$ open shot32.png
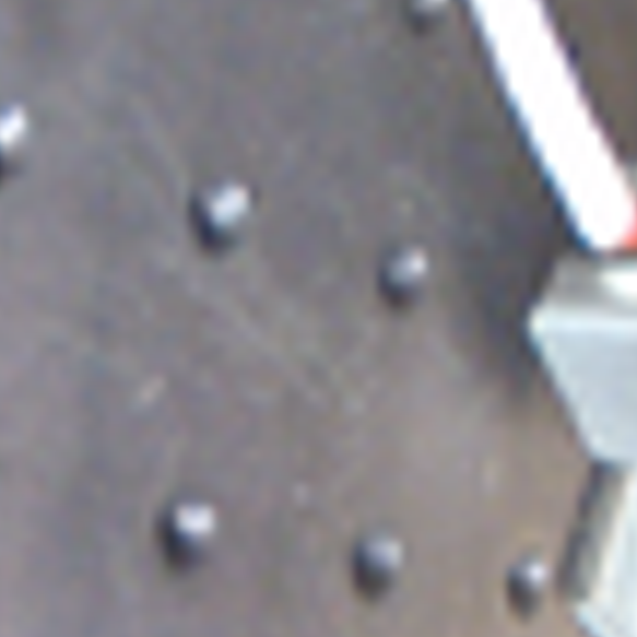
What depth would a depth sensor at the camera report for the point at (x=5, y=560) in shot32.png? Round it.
around 0.11 metres
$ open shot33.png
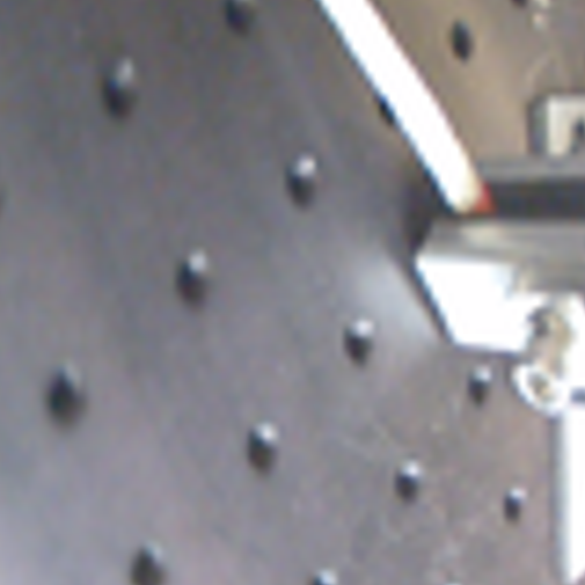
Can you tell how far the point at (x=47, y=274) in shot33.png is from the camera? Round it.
around 0.10 metres
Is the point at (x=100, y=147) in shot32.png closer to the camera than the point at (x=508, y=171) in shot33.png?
yes
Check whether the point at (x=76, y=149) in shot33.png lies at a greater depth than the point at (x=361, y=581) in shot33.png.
no
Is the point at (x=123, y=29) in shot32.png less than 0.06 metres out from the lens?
no
